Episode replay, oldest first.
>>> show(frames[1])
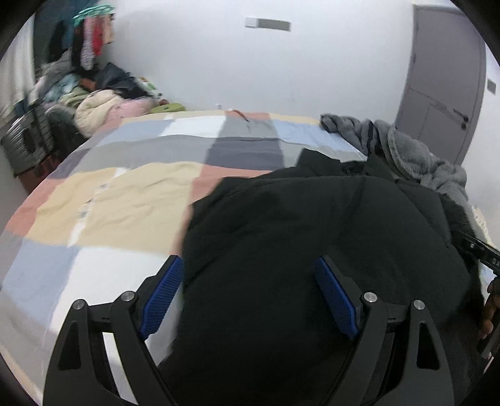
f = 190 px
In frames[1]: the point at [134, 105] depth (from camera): 106.6cm
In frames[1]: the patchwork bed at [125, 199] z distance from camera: 30.3cm
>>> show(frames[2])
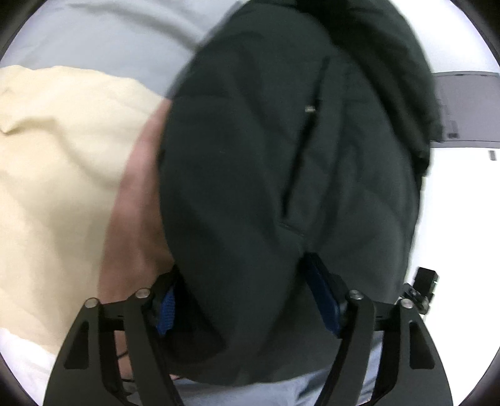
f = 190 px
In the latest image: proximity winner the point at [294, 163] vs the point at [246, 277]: the point at [246, 277]
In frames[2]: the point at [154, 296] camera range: 7.0cm
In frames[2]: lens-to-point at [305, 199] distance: 11.1cm
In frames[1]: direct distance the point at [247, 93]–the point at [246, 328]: 158.9cm
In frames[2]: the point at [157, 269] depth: 10.0cm
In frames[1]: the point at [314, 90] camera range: 130.5cm
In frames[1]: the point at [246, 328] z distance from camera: 10.0cm
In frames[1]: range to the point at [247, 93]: 135.6cm
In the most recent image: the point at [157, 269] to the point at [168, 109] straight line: 9.4cm
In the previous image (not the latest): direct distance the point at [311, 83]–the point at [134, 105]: 136.3cm
